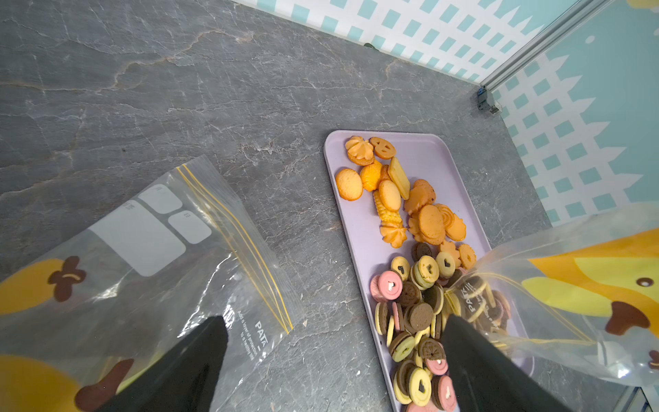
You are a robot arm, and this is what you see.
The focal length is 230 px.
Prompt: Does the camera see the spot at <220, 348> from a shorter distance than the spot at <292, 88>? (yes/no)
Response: yes

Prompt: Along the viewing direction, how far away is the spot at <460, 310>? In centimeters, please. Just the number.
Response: 26.9

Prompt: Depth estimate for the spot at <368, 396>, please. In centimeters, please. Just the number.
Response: 23.8

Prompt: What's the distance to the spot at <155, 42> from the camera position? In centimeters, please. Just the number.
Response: 26.5

